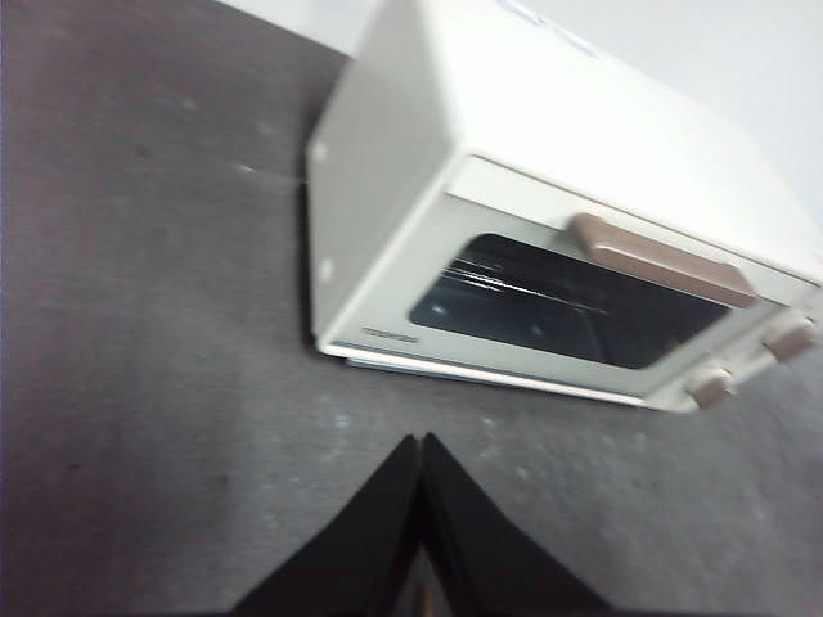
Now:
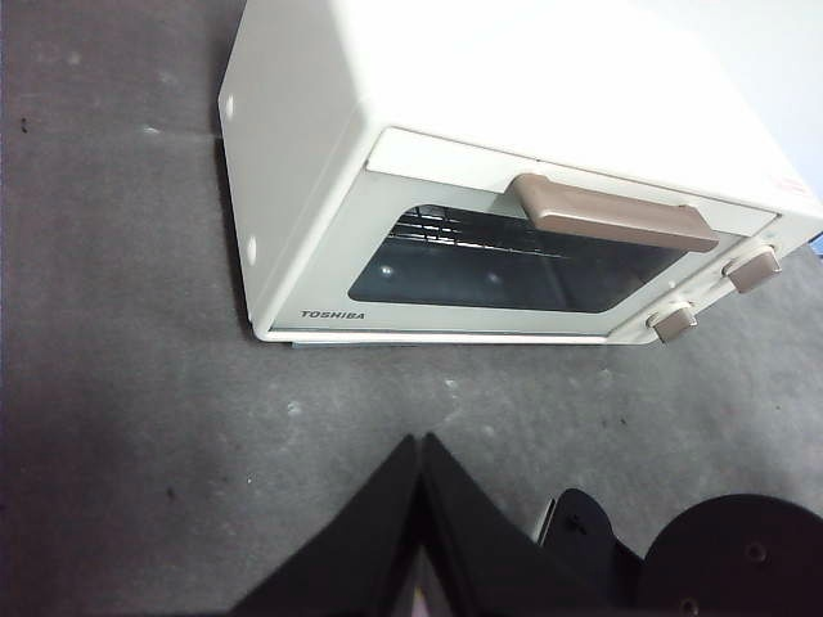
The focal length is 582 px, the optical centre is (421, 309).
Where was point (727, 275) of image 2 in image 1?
[766, 345]
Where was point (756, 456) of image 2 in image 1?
[791, 543]
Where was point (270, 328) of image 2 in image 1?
[332, 341]
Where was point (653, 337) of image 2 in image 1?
[690, 405]
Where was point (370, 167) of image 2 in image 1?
[449, 191]
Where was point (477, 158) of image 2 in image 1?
[541, 194]
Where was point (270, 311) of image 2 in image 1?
[336, 323]
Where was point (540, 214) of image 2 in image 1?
[595, 245]
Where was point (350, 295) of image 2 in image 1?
[408, 317]
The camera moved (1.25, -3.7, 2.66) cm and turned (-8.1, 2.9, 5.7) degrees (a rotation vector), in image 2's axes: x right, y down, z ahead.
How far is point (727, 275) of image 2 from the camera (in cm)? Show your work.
In image 1: (766, 345)
Lens distortion: small
Without the rotation = (766, 345) rotated by (8.1, -2.9, -5.7) degrees = (727, 231)
Shift in y = 231 - 275 = -44 px
Pixels from centre = 231 - 309 = -78 px
Depth = (focal length * move down - pixels from centre * move ahead) / shift = (582 * (-3.7) - (-78) * 2.66) / (-44) = (-2153.4 - (-207.48)) / (-44) = -1945.92 / (-44) = 44.2 cm
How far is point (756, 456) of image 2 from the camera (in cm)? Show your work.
In image 1: (791, 543)
Lens distortion: small
Without the rotation = (791, 543) rotated by (8.1, -2.9, -5.7) degrees = (753, 413)
Shift in y = 413 - 456 = -43 px
Pixels from centre = 413 - 309 = 104 px
Depth = (focal length * move down - pixels from centre * move ahead) / shift = (582 * (-3.7) - 104 * 2.66) / (-43) = (-2153.4 - 276.64) / (-43) = -2430.04 / (-43) = 56.5 cm
